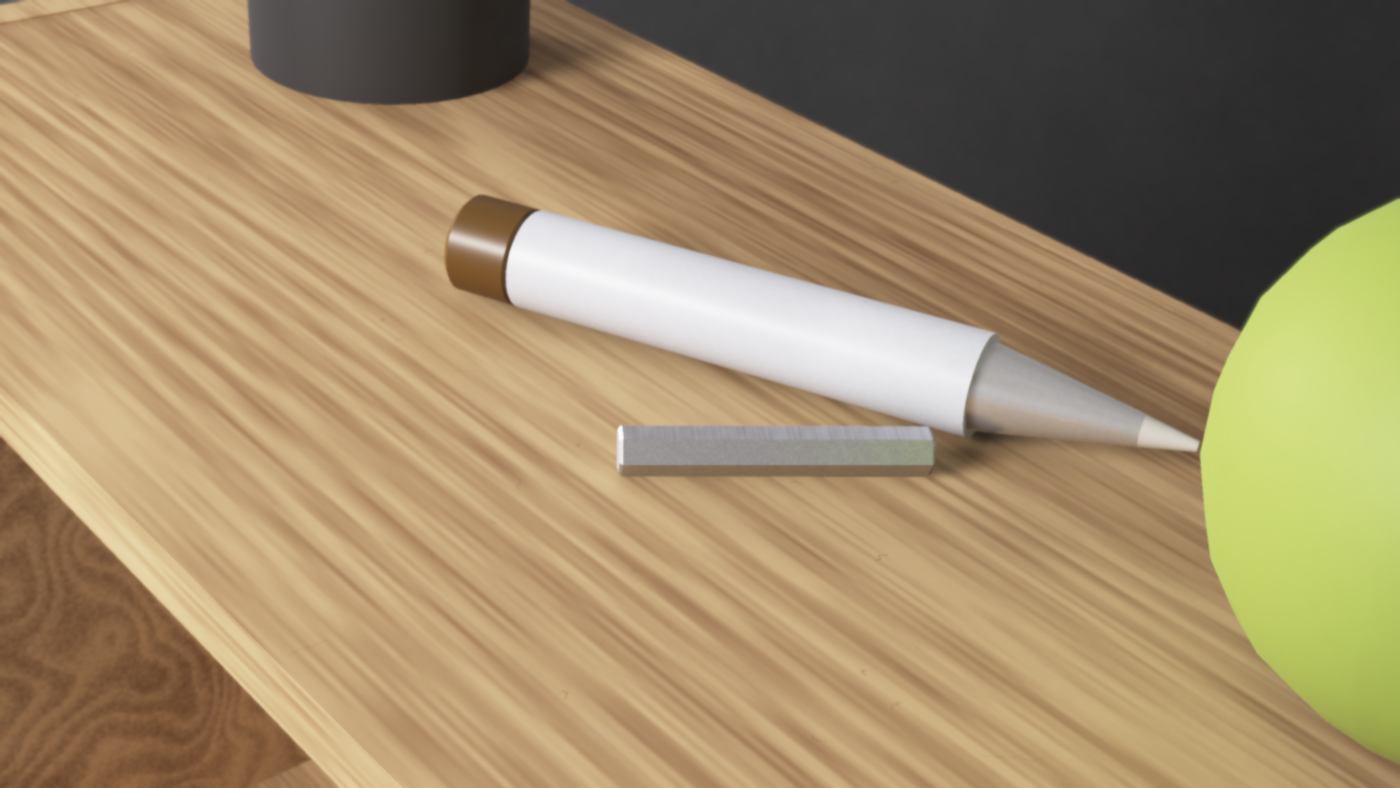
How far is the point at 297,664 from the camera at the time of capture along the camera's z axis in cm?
24.9

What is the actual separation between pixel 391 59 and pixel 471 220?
0.087 m

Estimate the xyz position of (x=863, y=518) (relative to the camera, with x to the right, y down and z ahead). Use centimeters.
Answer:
(2.3, 1.8, 28.5)

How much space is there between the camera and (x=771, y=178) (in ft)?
1.266

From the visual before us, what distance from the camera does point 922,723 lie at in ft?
0.808

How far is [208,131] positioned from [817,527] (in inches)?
6.72

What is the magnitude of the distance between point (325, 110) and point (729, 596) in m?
0.178

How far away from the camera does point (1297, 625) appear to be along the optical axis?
224 mm

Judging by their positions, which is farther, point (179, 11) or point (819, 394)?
point (179, 11)

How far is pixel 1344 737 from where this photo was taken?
24.9 centimetres

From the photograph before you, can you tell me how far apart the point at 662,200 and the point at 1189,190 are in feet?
1.769

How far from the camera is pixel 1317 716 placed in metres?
0.252

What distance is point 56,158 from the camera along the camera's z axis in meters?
0.374

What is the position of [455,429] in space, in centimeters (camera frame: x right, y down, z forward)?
(-3.7, 0.5, 29.9)

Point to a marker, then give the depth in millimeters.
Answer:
[781,329], 306 millimeters

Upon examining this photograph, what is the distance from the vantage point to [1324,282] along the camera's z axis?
228 mm

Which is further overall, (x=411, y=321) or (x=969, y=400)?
(x=411, y=321)

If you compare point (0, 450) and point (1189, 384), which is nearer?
point (1189, 384)
